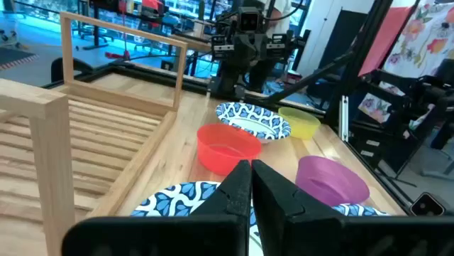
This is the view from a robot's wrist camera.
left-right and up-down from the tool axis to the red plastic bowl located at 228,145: Left by 1.4 centimetres, down by 13.1 centimetres
